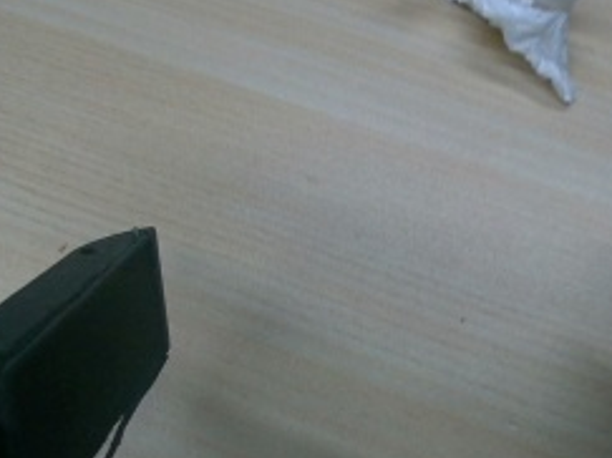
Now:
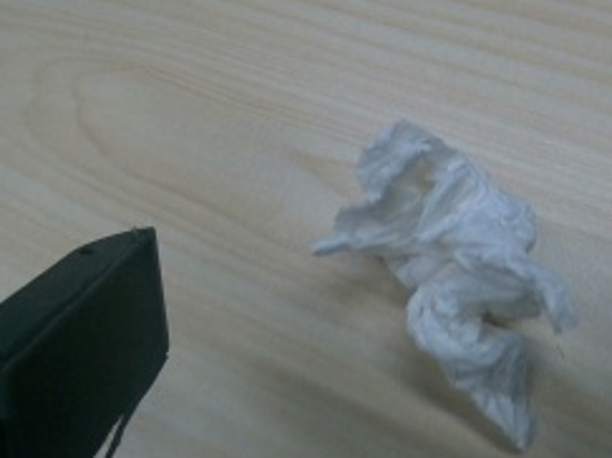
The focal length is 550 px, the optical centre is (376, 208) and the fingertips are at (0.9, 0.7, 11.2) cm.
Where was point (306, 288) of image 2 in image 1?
[375, 8]
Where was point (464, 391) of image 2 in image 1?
[521, 52]
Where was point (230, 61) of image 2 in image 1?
out of view
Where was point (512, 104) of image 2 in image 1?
out of view
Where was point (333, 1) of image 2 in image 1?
out of view
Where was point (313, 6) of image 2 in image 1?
out of view
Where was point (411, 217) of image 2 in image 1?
out of view
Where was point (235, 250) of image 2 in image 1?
out of view
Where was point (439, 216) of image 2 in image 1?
out of view
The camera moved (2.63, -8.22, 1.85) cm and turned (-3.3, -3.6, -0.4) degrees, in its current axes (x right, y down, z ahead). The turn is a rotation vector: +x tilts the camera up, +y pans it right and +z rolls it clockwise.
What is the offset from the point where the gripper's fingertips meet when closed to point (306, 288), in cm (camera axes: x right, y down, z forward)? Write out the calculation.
Same point in image 1: (375, 8)
Lens distortion: small
With the camera's turn undone = (375, 8) rotated by (3.3, 3.6, 0.4) degrees = (412, -29)
Parallax in y = -29 − 288 = -317 px
Pixels from centre = -29 − 208 = -237 px
Depth = (focal length × move down − pixels from centre × move ahead) / parallax = (550 × (-8.22) − (-237) × 1.85) / (-317) = (-4521 − (-438.45)) / (-317) = -4082.55 / (-317) = 12.9 cm
Right of the camera = (x − centre x) × depth / focal length = (306 − 376) × 12.9 / 550 = -1.6 cm
Down from the camera = (y − centre y) × depth / focal length = (288 − 208) × 12.9 / 550 = 1.9 cm
Offset = (right, down, depth) − fingertips = (-1.6, 1.9, 12.9) − (0.9, 0.7, 11.2) = (-2.5, 1.2, 1.7) cm
Would the fingertips close on that exact spot? maybe
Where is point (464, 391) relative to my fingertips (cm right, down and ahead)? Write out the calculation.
Same point in image 1: (521, 52)
Lens distortion: small
With the camera's turn undone = (521, 52) rotated by (3.3, 3.6, 0.4) degrees = (563, 15)
Parallax in y = 15 − 391 = -376 px
Pixels from centre = 15 − 208 = -193 px
Depth = (focal length × move down − pixels from centre × move ahead) / parallax = (550 × (-8.22) − (-193) × 1.85) / (-376) = (-4521 − (-357.05)) / (-376) = -4163.95 / (-376) = 11.1 cm
Right of the camera = (x − centre x) × depth / focal length = (464 − 376) × 11.1 / 550 = 1.8 cm
Down from the camera = (y − centre y) × depth / focal length = (391 − 208) × 11.1 / 550 = 3.7 cm
Offset = (right, down, depth) − fingertips = (1.8, 3.7, 11.1) − (0.9, 0.7, 11.2) = (0.9, 3.0, -0.1) cm
Would the fingertips close on that exact spot? no
